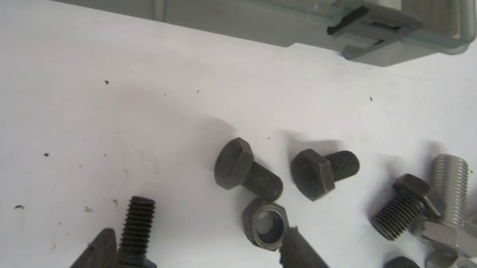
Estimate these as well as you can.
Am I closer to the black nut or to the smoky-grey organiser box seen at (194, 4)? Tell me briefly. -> Should be the black nut.
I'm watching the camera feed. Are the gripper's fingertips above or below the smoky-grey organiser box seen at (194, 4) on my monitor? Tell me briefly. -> In the image, the gripper's fingertips are below the smoky-grey organiser box seen at (194, 4).
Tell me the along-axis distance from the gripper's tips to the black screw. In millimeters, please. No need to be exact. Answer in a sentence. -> I'd say 15 mm.
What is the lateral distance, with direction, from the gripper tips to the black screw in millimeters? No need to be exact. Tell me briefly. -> Roughly 28 mm to the left for the black screw.
